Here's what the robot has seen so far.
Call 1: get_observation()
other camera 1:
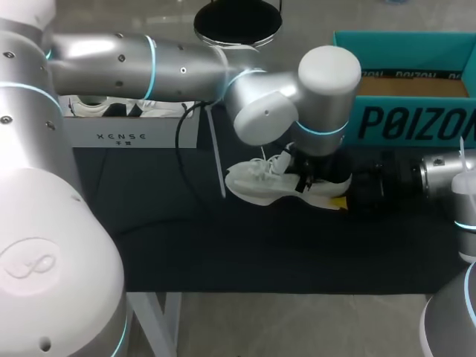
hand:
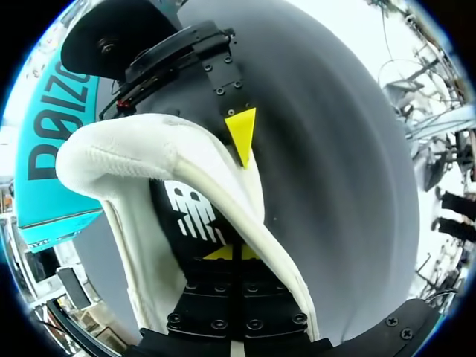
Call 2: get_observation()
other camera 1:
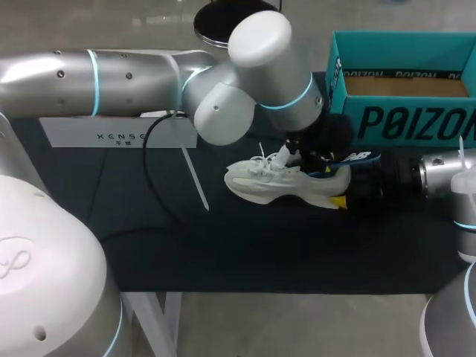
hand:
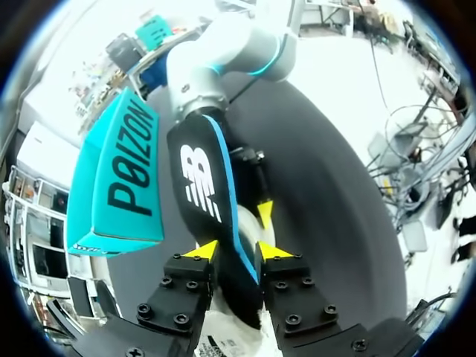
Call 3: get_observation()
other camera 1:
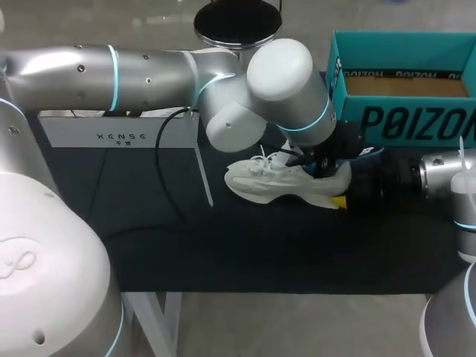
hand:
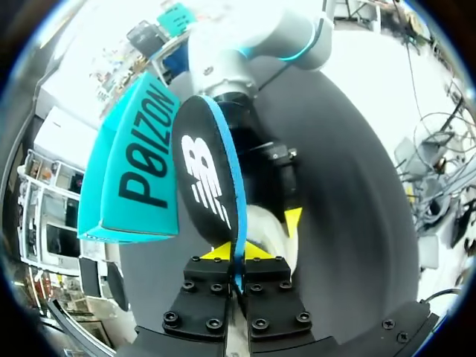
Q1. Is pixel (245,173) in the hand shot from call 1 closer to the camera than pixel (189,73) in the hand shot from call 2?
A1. yes

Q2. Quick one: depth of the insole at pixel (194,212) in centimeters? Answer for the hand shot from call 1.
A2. 10

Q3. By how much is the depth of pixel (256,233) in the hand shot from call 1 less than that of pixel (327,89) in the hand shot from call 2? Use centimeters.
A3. 111

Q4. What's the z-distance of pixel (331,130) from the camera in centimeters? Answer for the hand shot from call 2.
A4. 25

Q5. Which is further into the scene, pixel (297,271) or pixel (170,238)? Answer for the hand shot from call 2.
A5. pixel (170,238)

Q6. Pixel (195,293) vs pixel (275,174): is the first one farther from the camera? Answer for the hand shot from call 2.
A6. no

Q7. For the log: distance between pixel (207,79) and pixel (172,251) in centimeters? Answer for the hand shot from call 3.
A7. 30

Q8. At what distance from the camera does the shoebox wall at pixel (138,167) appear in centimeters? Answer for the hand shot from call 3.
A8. 23

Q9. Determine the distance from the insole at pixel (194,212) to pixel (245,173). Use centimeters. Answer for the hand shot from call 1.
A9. 4

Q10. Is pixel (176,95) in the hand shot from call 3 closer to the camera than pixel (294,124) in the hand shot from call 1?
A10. no

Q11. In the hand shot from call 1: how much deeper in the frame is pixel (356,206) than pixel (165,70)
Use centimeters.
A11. 3

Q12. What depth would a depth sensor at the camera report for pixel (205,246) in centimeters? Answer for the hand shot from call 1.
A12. 10

